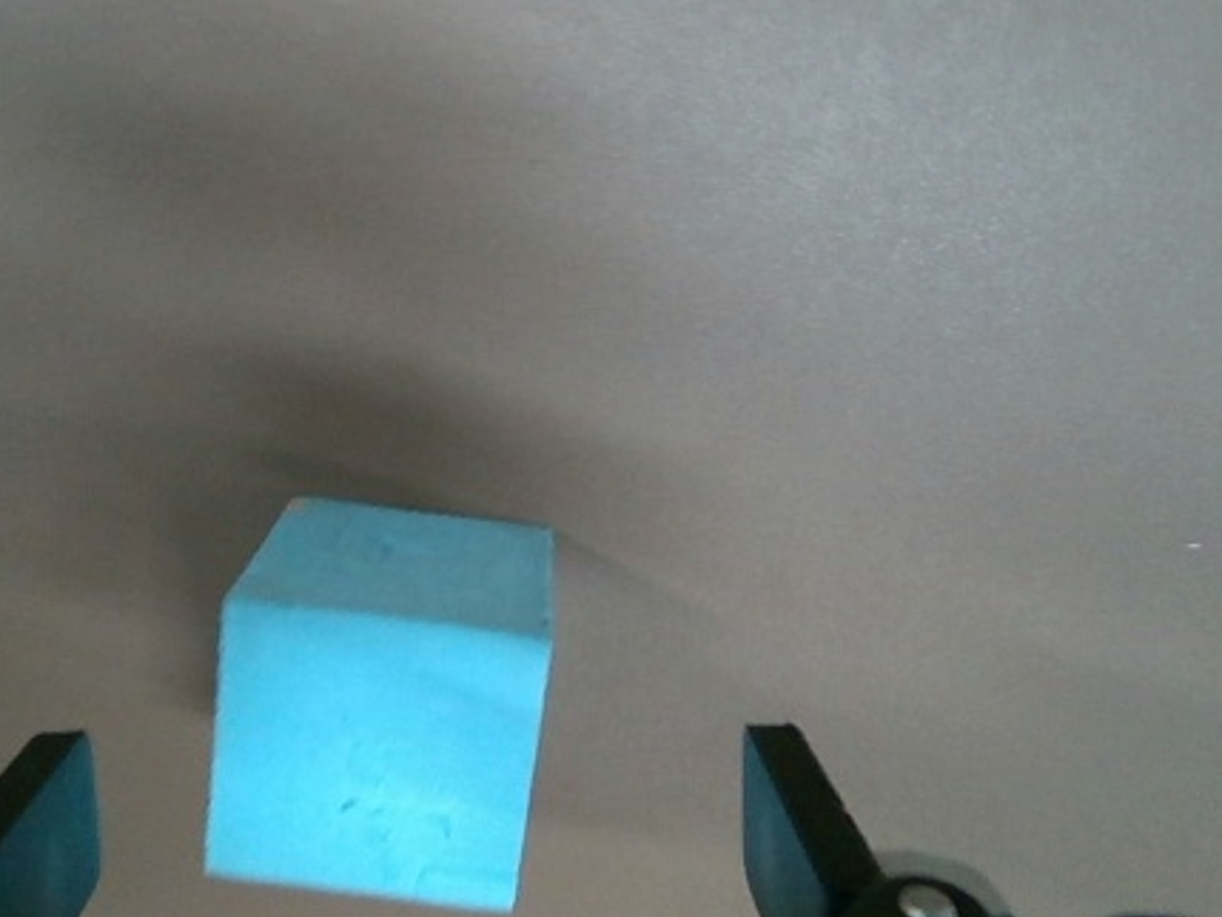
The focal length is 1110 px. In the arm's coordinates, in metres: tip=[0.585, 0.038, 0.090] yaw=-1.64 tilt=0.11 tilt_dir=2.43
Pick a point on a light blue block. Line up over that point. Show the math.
Light blue block: at (383, 633)
Going straight down, the gripper lands at: (448, 615)
Error right in the picture: about -0.011 m
Error up in the picture: about -0.001 m
Picture right, in the arm's axes = (cos(yaw), sin(yaw)) = (cos(-1.64), sin(-1.64)) = (-0.069, -0.998)
Picture up, in the arm's axes = (-sin(yaw), cos(yaw)) = (0.998, -0.069)
Move = error right * picture right + error up * picture up = -0.011 * (-0.069, -0.998) + (-0.001) * (0.998, -0.069) = (0.000, 0.011) m
New position = tip + move = (0.585, 0.038) + (0.000, 0.011) = (0.585, 0.049) m
Length of the move = sqrt(0.000^2 + 0.011^2) = 0.011 m
Lined up before moving (within 0.02 m)? 0.011 < 0.02, so yes
